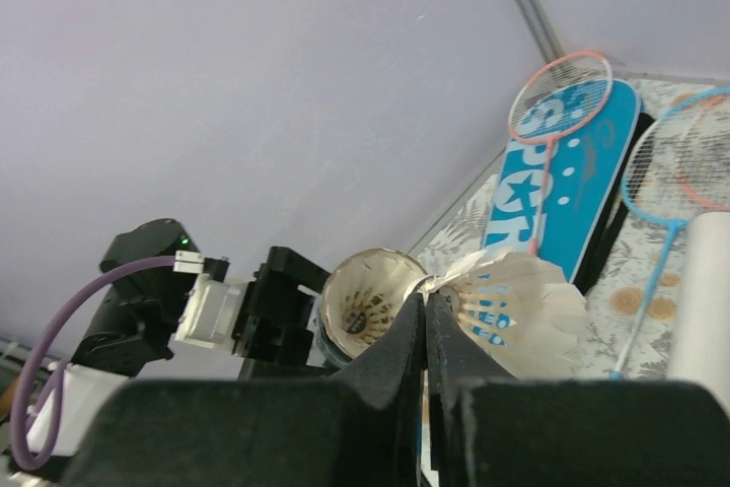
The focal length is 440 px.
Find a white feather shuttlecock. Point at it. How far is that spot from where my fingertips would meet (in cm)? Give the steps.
Where the fingertips would meet: at (426, 302), depth ≈ 14.9 cm
White feather shuttlecock: at (363, 294), depth ≈ 26.2 cm
Forward = object depth - fingertip depth = 26.2 - 14.9 = 11.3 cm
Right of the fingertips ≈ -3.8 cm
Down from the fingertips ≈ 0.9 cm
Straight-line distance = √(forward² + right² + down²) = √(11.3² + (-3.8)² + 0.9²) = 12.0 cm
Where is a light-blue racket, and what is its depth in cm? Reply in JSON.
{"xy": [713, 152], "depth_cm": 59.0}
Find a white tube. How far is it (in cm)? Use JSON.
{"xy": [710, 352], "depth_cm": 40.3}
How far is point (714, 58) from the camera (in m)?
0.655
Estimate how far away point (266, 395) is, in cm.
3.3
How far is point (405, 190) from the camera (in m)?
0.891
